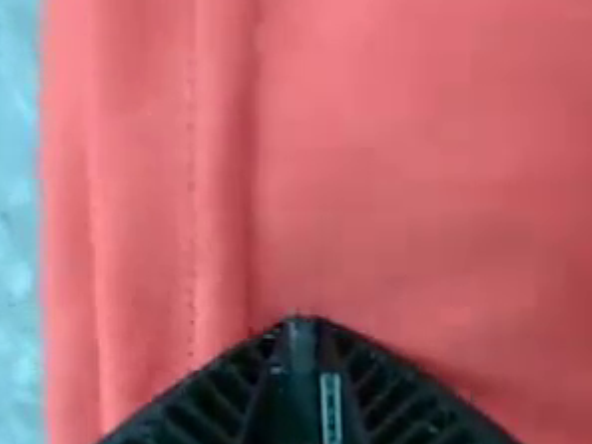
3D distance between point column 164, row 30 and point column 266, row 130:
1.7 cm
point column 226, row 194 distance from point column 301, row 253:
1.3 cm
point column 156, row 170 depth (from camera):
11.5 cm
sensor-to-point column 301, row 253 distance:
12.1 cm
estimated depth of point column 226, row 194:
11.6 cm
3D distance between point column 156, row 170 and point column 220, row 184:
0.8 cm
